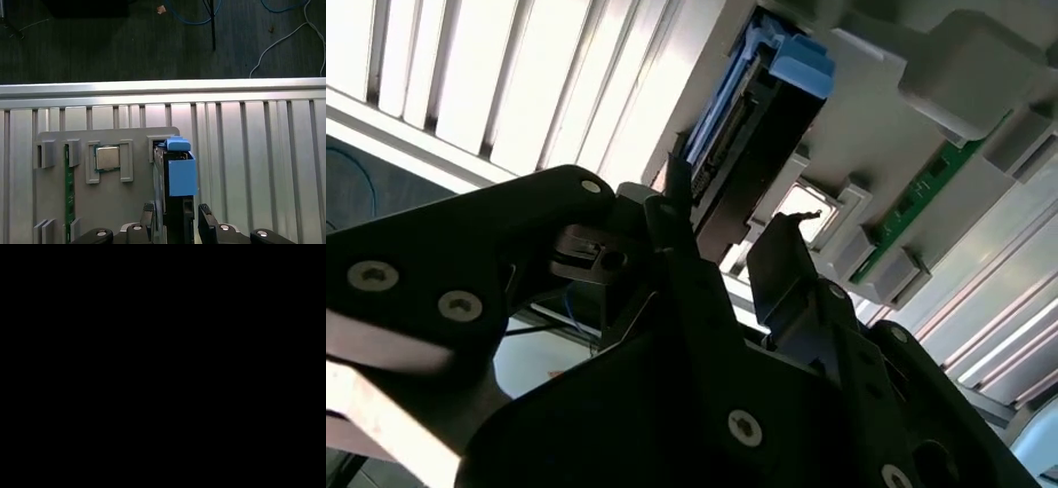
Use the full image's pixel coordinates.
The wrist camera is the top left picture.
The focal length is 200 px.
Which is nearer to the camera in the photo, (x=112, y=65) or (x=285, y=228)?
(x=285, y=228)

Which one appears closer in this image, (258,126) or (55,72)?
(258,126)

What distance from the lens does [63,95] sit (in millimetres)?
300

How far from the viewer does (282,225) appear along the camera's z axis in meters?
0.310

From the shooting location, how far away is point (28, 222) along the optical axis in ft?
0.922

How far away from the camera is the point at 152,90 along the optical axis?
310mm

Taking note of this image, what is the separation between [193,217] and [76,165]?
0.654 feet

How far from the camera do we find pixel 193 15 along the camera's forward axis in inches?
46.12

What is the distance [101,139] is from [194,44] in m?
1.028

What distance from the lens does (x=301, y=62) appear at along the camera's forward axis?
1.210 metres

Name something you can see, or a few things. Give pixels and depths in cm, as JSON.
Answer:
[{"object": "blue-railed disk", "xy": [175, 170], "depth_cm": 14.6}, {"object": "chip", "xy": [107, 157], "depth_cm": 28.1}, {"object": "green memory stick", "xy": [69, 193], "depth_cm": 26.6}, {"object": "fixture", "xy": [116, 203], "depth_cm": 28.6}]

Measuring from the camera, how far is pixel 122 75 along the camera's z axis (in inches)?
43.32

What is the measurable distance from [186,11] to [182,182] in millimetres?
1250

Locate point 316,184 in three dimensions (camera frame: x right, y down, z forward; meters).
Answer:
(0.245, 0.096, 0.318)

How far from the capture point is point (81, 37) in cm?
110.2

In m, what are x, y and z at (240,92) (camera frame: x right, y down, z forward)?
(0.123, -0.051, 0.322)

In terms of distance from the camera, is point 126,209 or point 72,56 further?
point 72,56

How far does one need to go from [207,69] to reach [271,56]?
0.410 metres
